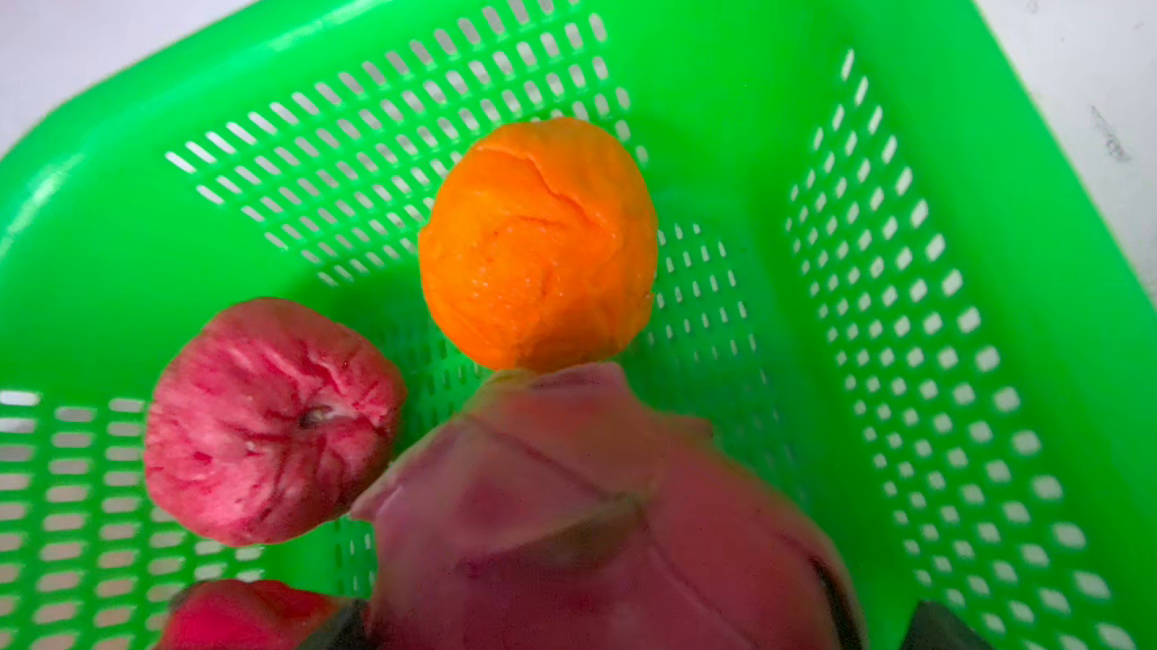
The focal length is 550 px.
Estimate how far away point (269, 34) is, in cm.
13.9
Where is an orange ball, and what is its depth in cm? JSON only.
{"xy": [540, 236], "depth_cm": 13.7}
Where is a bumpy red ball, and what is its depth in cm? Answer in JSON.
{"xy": [268, 423], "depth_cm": 15.4}
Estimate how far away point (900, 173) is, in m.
0.114
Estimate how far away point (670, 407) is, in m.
0.186
